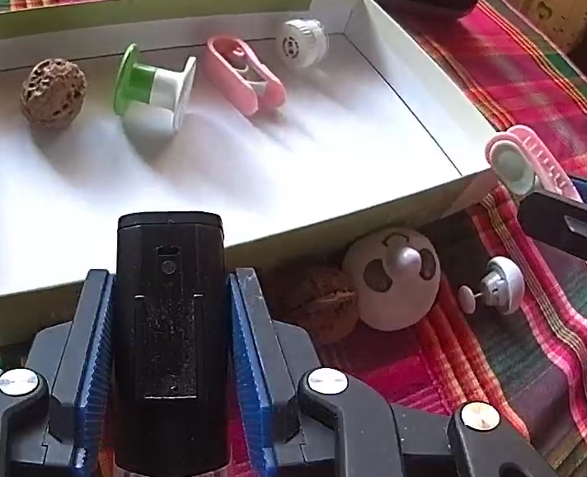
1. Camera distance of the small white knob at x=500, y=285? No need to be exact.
about 0.21m
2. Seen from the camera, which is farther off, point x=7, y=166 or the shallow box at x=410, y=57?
the shallow box at x=410, y=57
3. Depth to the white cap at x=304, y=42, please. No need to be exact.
about 0.26m
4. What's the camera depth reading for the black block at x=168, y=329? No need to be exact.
about 0.10m
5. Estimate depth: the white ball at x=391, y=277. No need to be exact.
about 0.19m
